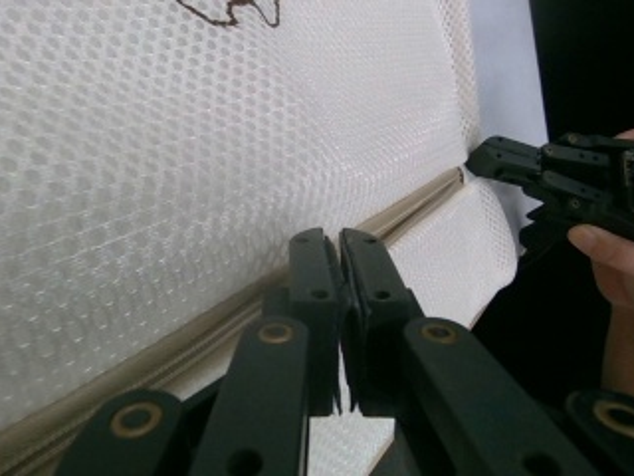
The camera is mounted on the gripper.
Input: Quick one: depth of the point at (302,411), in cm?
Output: 5.5 cm
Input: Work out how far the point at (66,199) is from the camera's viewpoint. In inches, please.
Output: 3.1 in
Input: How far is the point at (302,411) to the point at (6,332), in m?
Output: 0.055 m
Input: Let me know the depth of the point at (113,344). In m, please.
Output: 0.085 m
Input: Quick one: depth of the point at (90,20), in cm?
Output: 10.1 cm
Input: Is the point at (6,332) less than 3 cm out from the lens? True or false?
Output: false
